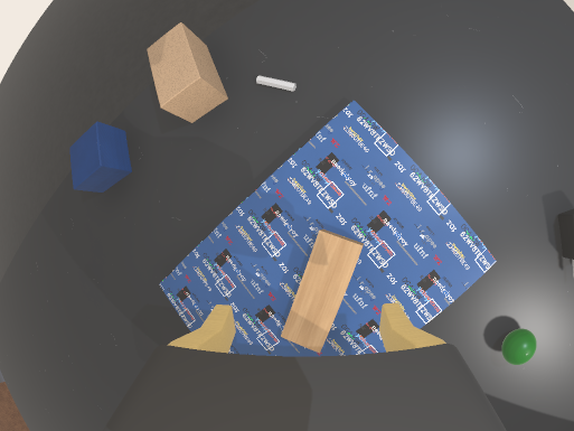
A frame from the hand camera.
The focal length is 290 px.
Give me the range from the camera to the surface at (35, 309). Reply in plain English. It's roughly 15.2 in from the lens.
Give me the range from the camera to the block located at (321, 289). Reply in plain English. It's roughly 7.9 in from the lens.
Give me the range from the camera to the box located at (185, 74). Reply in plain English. It's roughly 8.3 in from the lens.
